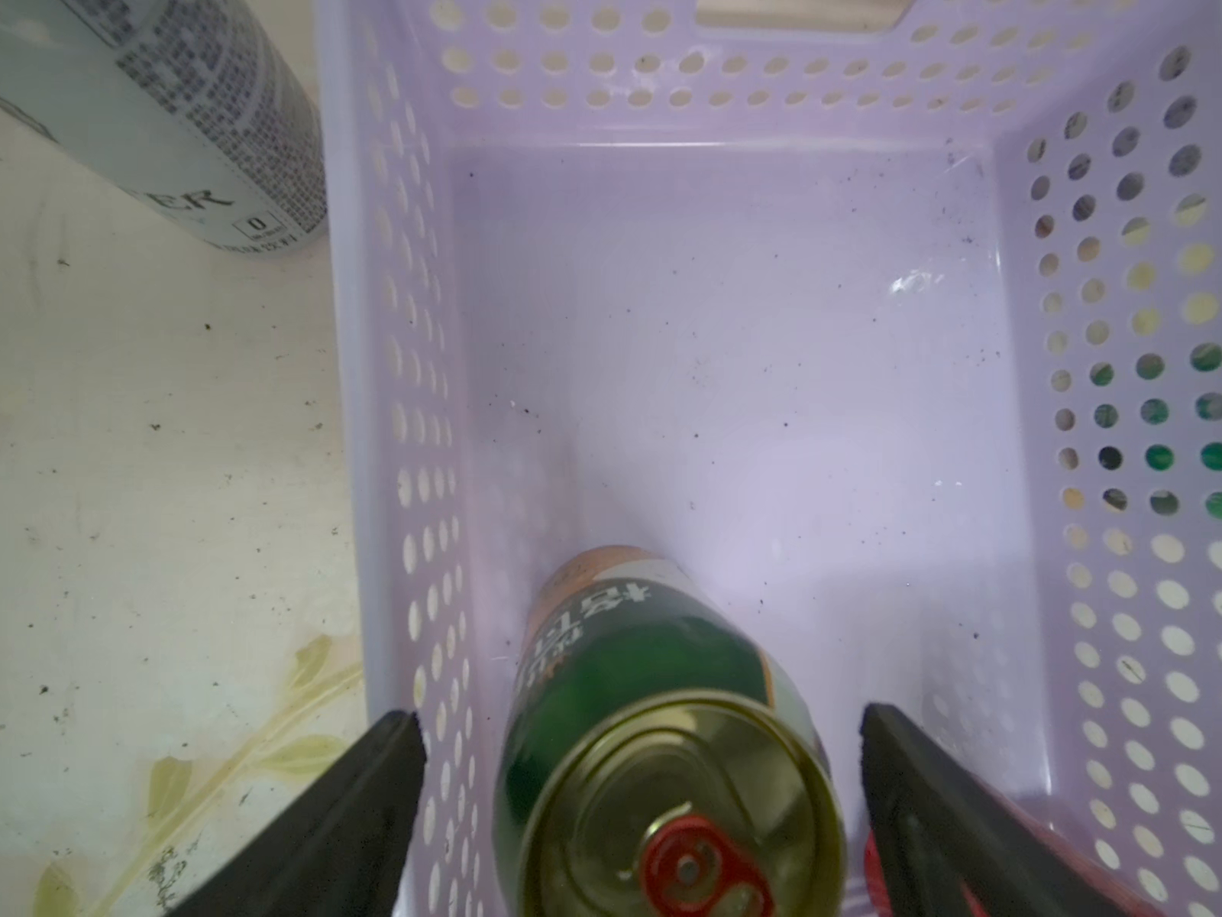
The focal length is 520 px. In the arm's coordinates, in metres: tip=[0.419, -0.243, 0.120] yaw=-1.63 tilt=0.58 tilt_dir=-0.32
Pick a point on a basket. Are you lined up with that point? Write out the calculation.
Basket: at (709, 318)
Where the gripper would land: (641, 738)
Offset right in the image ≈ 0.045 m
Offset up in the image ≈ 0.108 m
Image right, in the arm's axes = (cos(yaw), sin(yaw)) = (cos(-1.63), sin(-1.63)) = (-0.059, -0.998)
Image up, in the arm's axes = (-sin(yaw), cos(yaw)) = (0.998, -0.059)
Move = offset right × image right + offset up × image up = 0.045 × (-0.059, -0.998) + 0.108 × (0.998, -0.059) = (0.105, -0.051) m
New position = tip + move = (0.419, -0.243) + (0.105, -0.051) = (0.524, -0.294) m
Distance to move = √(0.105² + (-0.051)²) = 0.117 m
Lined up (within 0.02 m)? 0.117 ≥ 0.02, so no
